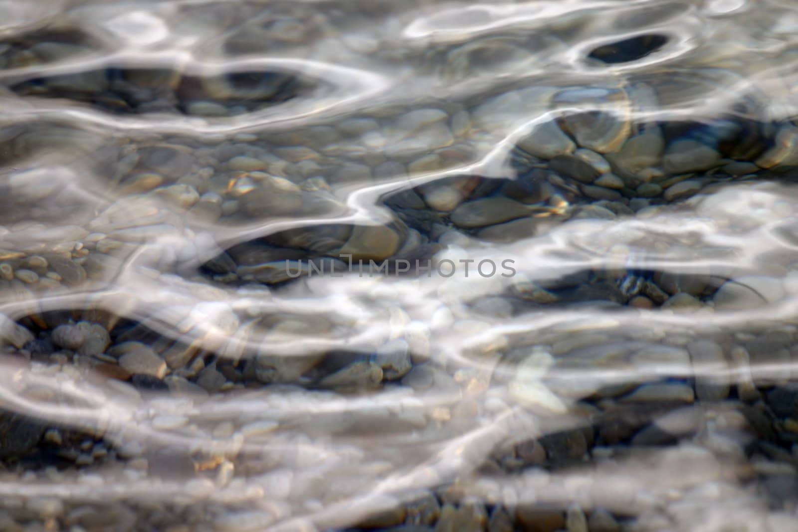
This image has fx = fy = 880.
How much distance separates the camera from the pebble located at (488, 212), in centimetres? Its depth is about 64.1 cm.
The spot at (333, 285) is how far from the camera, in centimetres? About 59.6 cm from the camera.
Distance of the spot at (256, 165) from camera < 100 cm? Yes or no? Yes
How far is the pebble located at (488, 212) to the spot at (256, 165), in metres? Straight line: 0.181 m.
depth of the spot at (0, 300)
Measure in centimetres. Estimated at 56.9 cm.
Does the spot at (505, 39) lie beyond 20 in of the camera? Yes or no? Yes
